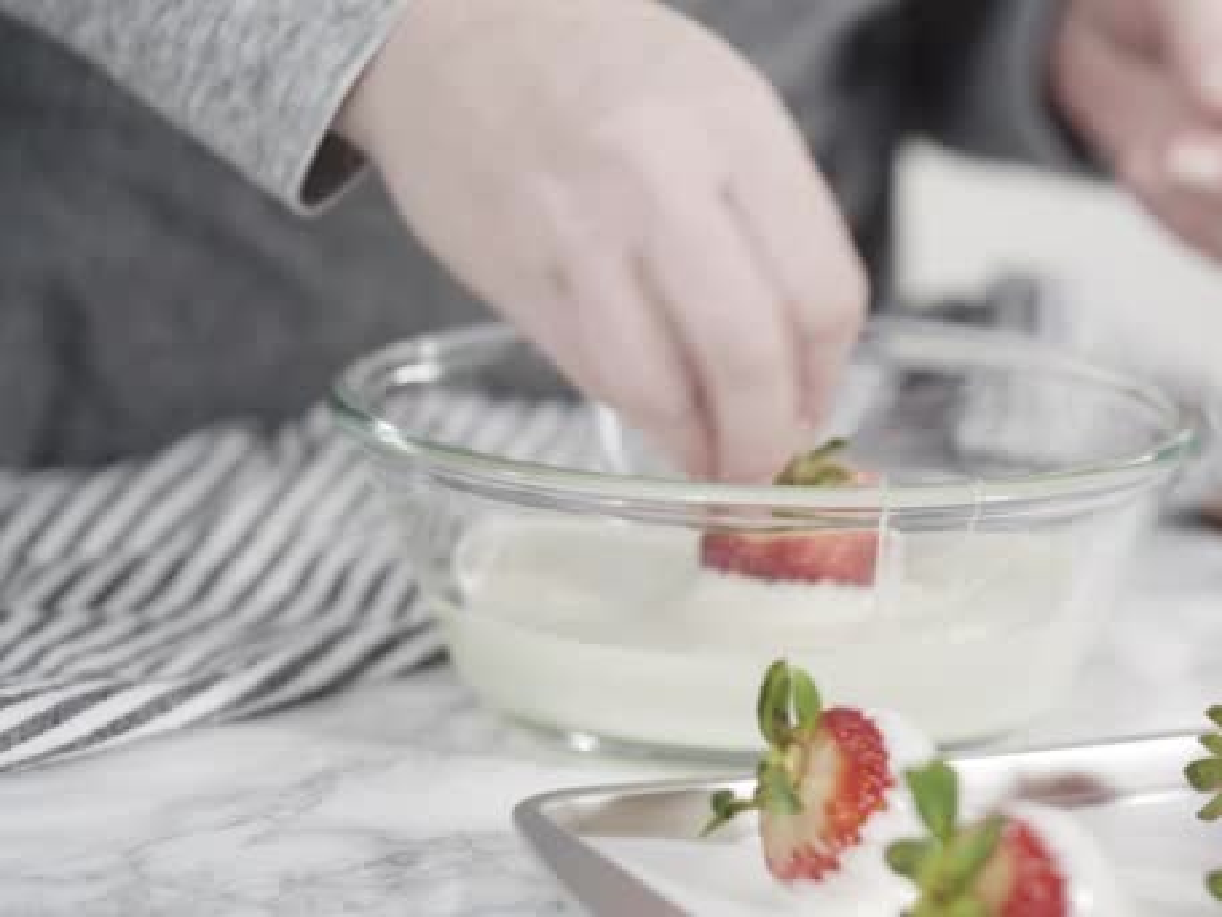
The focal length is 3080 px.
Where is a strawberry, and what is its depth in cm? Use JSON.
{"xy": [813, 778], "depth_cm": 55.5}
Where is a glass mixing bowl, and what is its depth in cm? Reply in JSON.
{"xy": [695, 634], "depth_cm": 65.5}
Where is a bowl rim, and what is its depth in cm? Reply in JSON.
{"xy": [738, 494], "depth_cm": 62.8}
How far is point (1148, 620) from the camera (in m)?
0.803
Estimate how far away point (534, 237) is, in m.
0.636
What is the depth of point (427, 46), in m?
0.652
